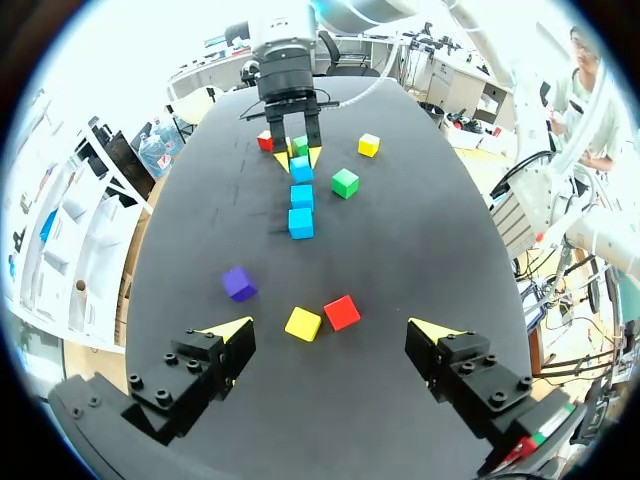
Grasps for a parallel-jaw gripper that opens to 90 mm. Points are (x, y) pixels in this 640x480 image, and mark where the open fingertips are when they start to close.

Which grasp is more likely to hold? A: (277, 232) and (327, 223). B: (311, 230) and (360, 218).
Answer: A

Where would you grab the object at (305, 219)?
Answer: [[284, 228], [321, 225]]

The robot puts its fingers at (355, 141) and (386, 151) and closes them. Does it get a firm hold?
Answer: Yes

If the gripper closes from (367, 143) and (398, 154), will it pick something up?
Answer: No

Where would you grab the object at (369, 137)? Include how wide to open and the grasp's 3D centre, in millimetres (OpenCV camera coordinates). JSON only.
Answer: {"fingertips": [[356, 144], [382, 153]], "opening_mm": 54, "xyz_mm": [76, -184, 371]}

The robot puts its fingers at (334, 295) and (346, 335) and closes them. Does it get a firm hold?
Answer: Yes

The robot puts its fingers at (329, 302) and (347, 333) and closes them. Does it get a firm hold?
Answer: Yes

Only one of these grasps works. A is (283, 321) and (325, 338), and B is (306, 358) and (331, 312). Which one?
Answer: A

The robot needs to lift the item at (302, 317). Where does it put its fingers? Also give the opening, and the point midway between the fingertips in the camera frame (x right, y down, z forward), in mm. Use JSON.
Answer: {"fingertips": [[285, 316], [326, 335]], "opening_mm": 54, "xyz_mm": [-28, 95, 232]}

